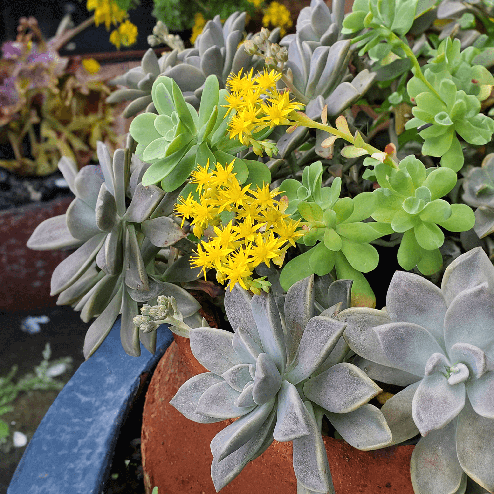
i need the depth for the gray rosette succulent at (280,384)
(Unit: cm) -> 32.7 cm
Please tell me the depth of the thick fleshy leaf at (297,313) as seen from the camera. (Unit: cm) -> 33.8 cm
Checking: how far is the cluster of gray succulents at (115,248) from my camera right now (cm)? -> 36.7 cm
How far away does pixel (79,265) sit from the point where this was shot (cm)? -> 38.4 cm
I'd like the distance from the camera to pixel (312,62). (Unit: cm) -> 39.0 cm
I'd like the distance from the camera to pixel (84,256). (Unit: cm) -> 38.8 cm
